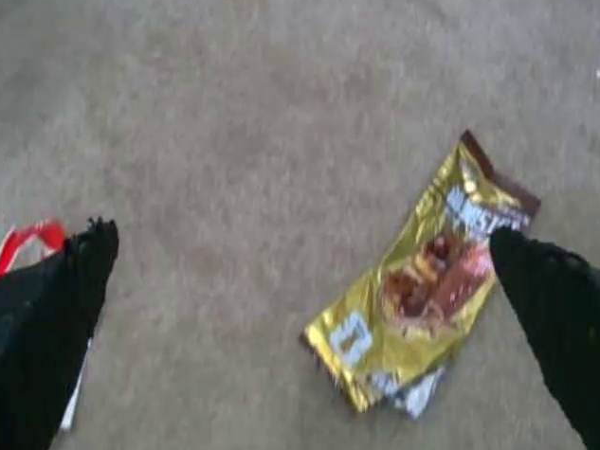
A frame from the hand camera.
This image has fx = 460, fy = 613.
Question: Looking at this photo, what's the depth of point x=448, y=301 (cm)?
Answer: 33.9 centimeters

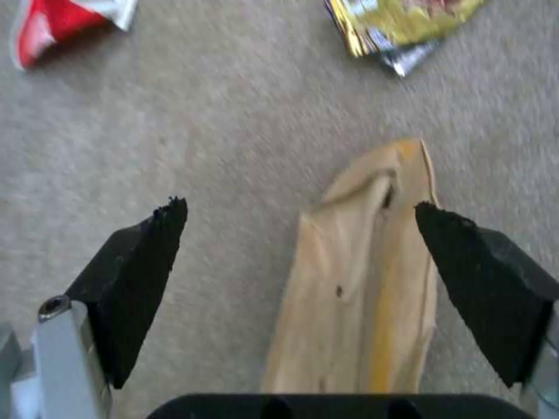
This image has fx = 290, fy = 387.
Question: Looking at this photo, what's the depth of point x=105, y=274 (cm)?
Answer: 7.8 centimeters

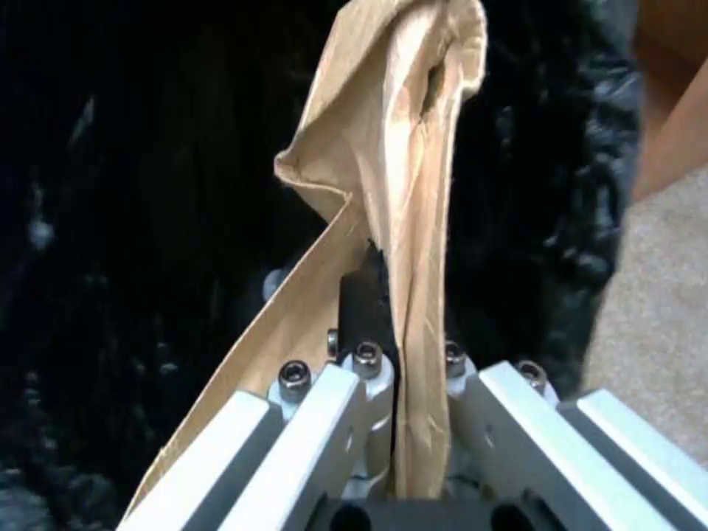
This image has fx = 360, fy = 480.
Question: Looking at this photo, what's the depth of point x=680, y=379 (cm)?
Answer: 46.3 centimeters

